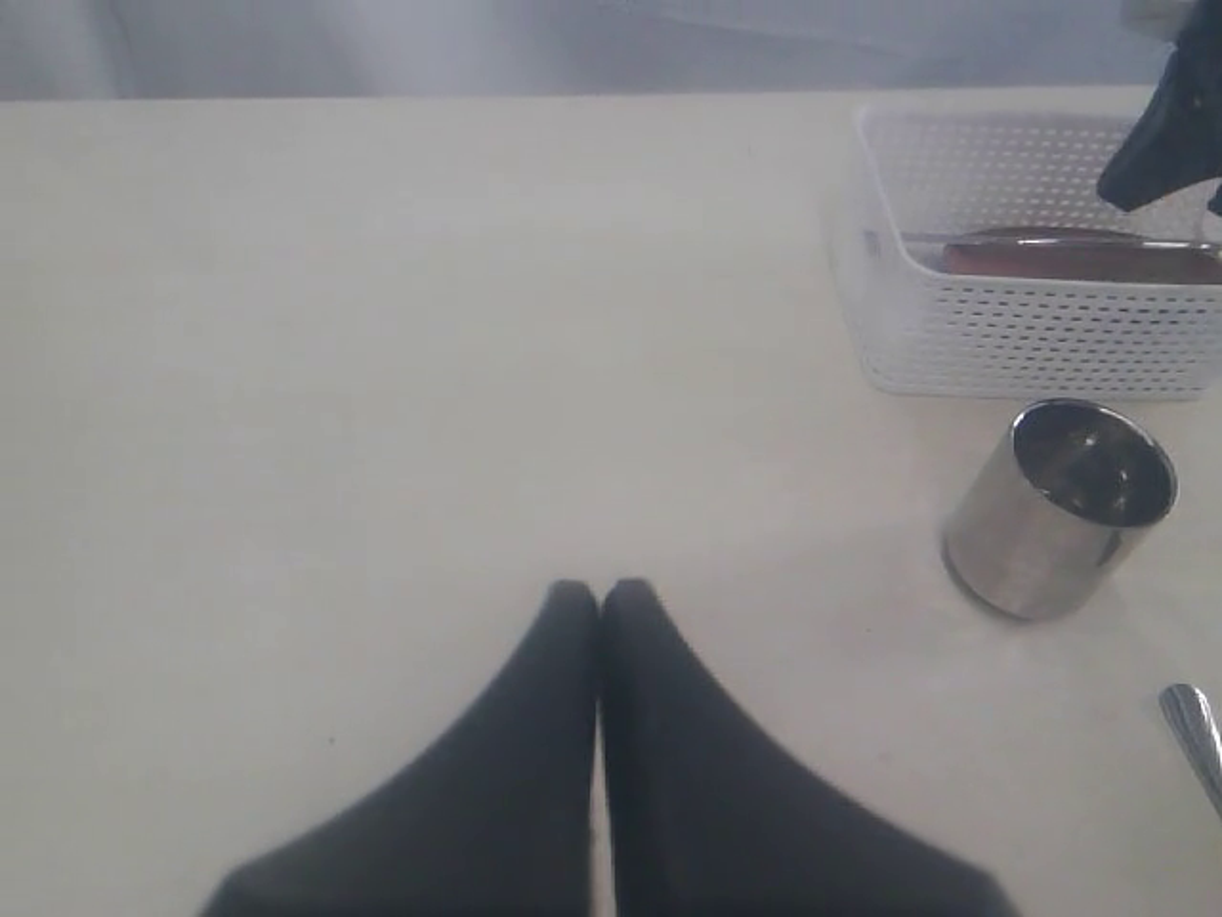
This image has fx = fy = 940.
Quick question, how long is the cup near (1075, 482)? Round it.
roughly 10cm
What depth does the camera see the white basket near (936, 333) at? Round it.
roughly 48cm
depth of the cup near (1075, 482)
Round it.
roughly 41cm
